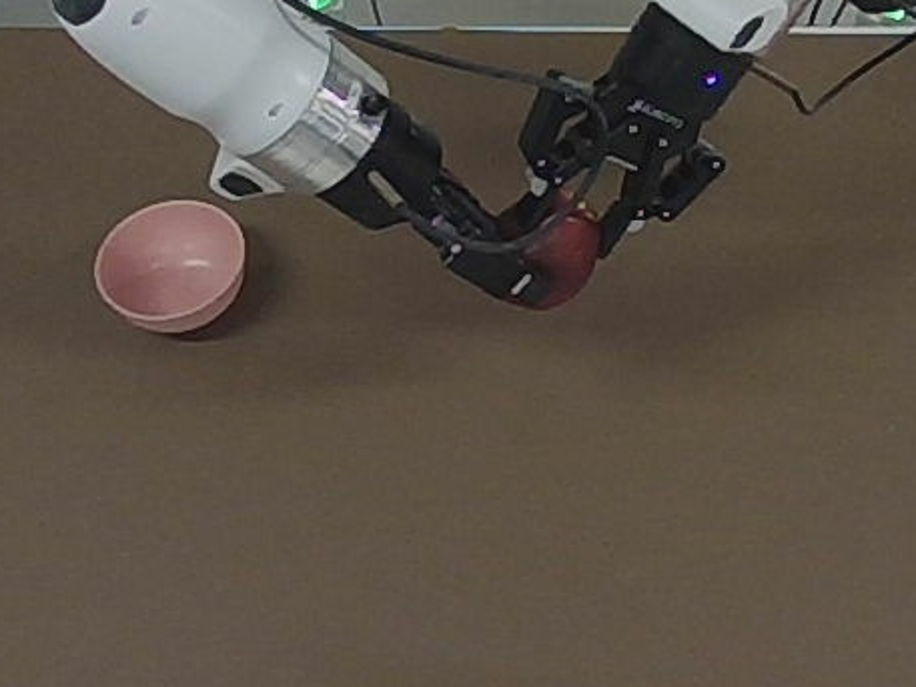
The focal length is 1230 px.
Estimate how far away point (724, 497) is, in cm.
94.4
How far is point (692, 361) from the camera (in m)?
1.018
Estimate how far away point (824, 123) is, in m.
1.177
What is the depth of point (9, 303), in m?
1.043
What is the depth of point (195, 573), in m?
0.902
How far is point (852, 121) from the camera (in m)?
1.180
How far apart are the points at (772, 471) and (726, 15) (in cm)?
42.2
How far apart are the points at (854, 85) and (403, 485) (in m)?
0.596
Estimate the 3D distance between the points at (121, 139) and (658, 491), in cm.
60.7
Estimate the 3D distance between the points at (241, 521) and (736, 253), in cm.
46.9
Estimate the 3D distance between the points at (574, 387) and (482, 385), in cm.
7.5
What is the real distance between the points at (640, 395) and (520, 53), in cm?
40.5
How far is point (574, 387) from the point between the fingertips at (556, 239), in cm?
21.4
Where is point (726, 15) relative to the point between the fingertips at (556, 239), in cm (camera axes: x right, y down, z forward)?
9.6, -12.1, -15.0
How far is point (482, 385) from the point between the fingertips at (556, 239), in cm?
22.1
